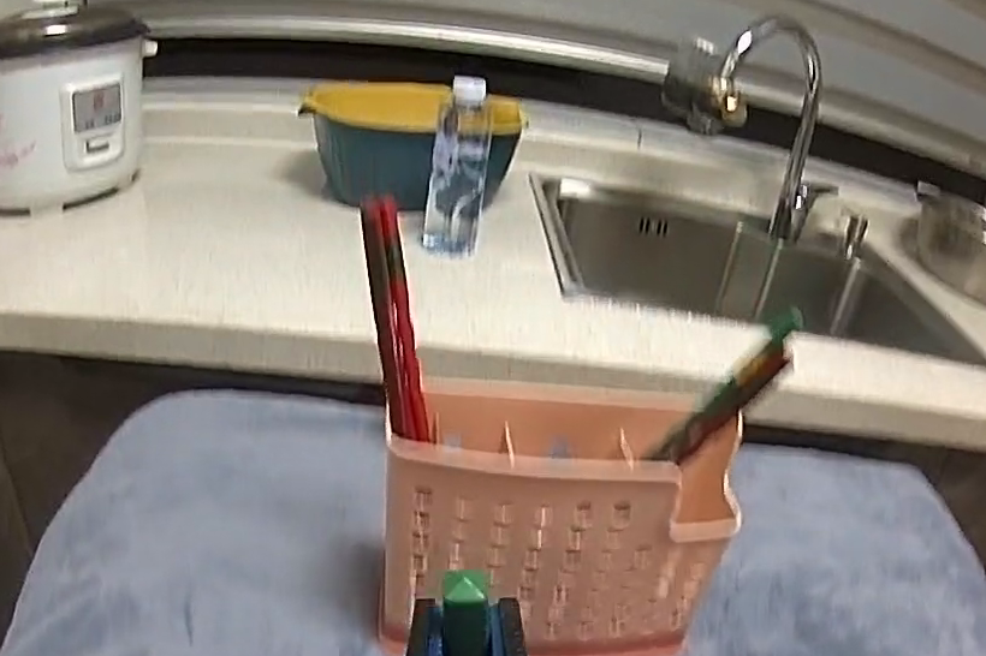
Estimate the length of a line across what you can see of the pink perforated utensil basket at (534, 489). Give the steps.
Real size ≈ 17.8 cm
Edge pixels: (386, 514), (732, 537)
Size in pixels = sqrt((732 - 386)^2 + (537 - 514)^2) = 347 px
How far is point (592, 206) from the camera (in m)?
1.03
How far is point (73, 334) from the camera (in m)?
0.58
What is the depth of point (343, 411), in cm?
60.0
